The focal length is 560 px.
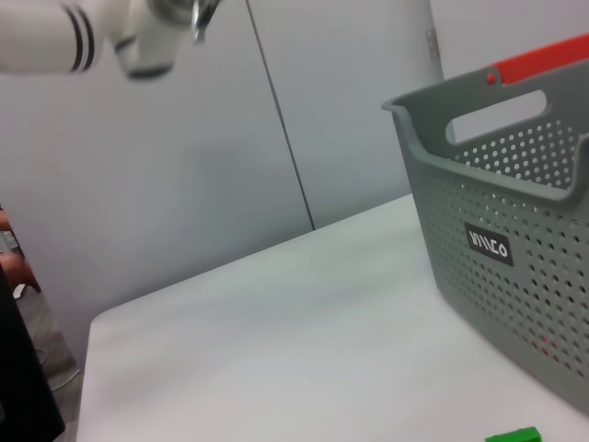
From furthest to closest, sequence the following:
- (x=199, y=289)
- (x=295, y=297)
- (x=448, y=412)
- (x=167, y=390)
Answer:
1. (x=199, y=289)
2. (x=295, y=297)
3. (x=167, y=390)
4. (x=448, y=412)

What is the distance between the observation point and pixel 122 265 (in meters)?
0.832

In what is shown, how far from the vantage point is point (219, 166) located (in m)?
0.832

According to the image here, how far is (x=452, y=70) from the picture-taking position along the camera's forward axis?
840 millimetres

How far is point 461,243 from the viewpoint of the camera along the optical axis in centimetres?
42.9

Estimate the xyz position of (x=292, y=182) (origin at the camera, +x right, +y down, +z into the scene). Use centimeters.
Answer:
(-1.3, -6.4, 86.4)

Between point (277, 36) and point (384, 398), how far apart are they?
1.832ft

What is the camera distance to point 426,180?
0.453m

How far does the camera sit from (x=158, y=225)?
830mm

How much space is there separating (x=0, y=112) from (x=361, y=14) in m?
0.520

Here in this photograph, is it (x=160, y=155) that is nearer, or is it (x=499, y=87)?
(x=499, y=87)

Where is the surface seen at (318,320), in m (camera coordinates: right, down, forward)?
(0.019, 0.102, 0.583)

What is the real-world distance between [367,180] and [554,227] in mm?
591

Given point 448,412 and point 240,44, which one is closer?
point 448,412

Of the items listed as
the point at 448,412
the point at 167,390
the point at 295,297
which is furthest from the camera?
the point at 295,297

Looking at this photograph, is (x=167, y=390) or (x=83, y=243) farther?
(x=83, y=243)

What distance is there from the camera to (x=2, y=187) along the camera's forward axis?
77.3 cm

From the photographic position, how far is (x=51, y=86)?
2.480 feet

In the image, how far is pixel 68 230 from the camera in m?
0.804

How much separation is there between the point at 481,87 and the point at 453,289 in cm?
20.4

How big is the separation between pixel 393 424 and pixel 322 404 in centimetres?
6.8

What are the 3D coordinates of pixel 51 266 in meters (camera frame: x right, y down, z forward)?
(-0.359, 0.062, 0.810)

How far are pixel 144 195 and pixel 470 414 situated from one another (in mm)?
574
